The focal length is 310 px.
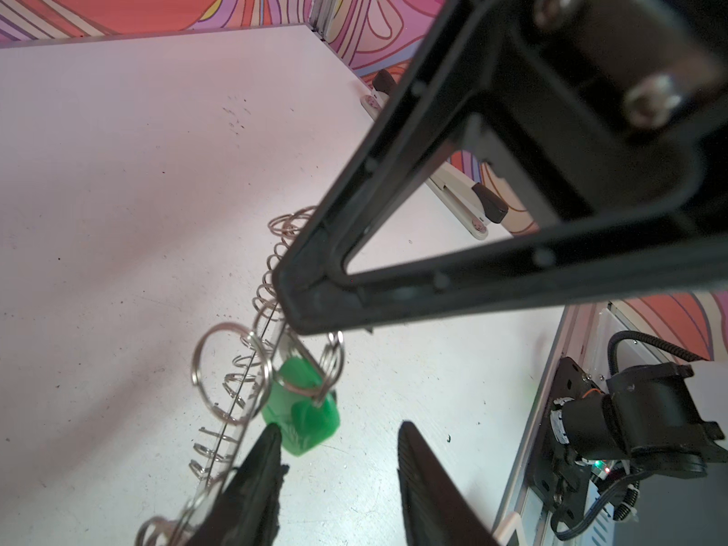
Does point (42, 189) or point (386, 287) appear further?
point (42, 189)

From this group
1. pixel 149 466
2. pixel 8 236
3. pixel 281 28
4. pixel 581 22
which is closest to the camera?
pixel 581 22

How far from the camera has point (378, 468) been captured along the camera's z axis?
0.290 meters

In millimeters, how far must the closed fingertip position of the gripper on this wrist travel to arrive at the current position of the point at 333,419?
9

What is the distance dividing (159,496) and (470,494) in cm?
28.2

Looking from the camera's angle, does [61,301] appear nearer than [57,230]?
Yes

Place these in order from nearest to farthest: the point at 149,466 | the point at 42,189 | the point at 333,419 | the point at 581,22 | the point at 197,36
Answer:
the point at 581,22, the point at 333,419, the point at 149,466, the point at 42,189, the point at 197,36

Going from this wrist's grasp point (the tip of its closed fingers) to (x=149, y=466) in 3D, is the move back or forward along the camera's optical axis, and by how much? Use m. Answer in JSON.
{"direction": "forward", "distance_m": 0.120}

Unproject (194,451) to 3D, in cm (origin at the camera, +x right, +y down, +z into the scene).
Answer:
(-13.5, 13.2, 23.2)

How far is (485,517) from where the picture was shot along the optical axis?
31.6 cm

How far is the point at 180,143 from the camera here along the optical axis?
1.162 feet

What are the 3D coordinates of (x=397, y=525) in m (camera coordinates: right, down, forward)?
(0.028, 0.209, 0.276)

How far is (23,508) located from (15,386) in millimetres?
76

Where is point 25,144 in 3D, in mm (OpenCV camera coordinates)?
(-336, -119, 274)

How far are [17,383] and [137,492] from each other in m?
0.115

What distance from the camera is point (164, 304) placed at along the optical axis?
0.268 metres

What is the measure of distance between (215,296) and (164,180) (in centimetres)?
14.4

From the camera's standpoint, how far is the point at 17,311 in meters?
0.219

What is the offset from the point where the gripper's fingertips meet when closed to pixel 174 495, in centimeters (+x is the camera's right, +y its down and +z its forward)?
(-13.2, 10.4, 12.0)

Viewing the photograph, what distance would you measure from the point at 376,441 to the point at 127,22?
616 mm

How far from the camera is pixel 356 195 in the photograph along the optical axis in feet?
0.213

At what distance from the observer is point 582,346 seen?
51.2 cm

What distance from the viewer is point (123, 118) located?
1.099ft

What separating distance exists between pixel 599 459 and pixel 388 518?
0.839 ft

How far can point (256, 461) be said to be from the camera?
0.245ft

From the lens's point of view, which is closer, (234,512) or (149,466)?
(234,512)

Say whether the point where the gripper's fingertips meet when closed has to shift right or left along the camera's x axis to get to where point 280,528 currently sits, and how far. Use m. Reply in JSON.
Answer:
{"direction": "left", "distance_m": 0.058}
